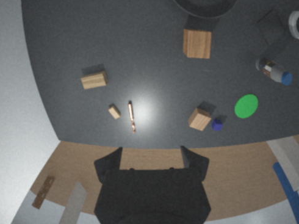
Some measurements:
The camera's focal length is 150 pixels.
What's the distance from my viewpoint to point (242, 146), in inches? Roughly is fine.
About 63 inches.
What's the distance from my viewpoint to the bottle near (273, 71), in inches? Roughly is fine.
About 11 inches.
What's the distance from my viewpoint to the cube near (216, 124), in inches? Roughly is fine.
About 18 inches.
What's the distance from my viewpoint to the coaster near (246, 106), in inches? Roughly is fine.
About 17 inches.
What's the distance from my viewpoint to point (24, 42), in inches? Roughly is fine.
About 14 inches.
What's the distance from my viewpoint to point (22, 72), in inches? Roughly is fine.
About 15 inches.
